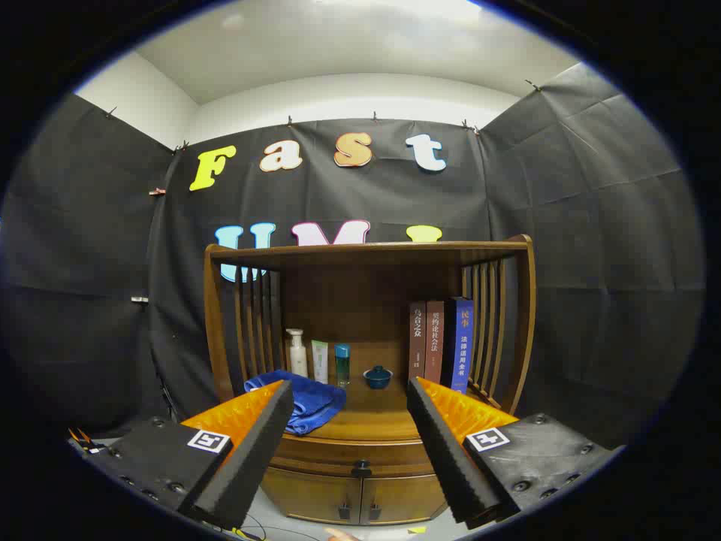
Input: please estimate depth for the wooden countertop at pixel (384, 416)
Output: 0.421 m
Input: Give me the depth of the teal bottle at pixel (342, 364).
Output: 0.589 m
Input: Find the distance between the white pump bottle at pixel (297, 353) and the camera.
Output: 0.590 m
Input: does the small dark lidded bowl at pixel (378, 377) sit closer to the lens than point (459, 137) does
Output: Yes
